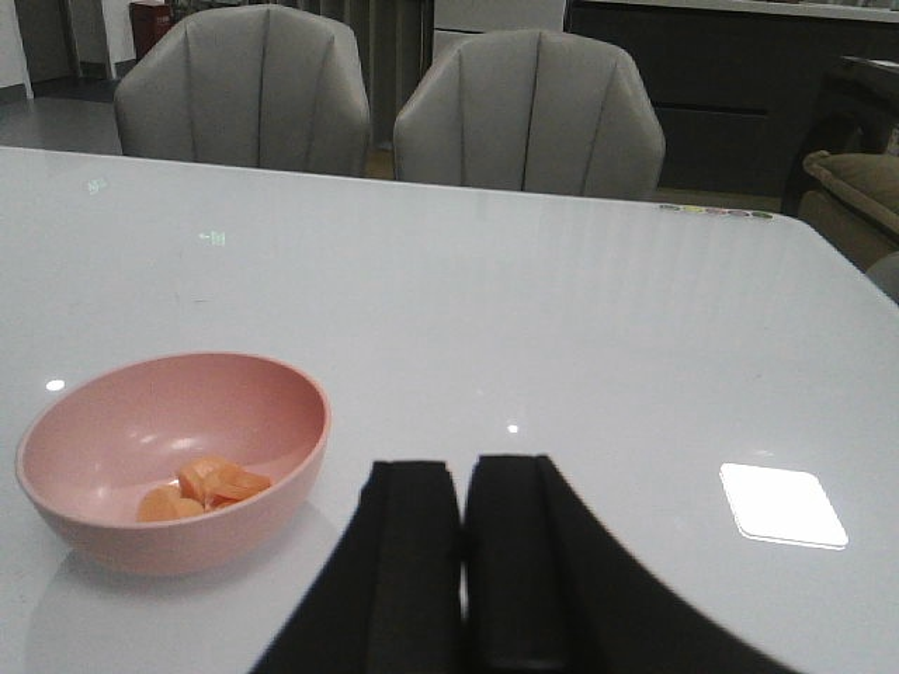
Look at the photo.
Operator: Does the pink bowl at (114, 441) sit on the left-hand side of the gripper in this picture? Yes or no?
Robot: Yes.
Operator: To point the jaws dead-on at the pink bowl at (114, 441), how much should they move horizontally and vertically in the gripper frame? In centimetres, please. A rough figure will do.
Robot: Go 17 cm left and 11 cm down.
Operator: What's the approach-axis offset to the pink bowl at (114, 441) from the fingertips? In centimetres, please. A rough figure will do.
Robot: 20 cm ahead.
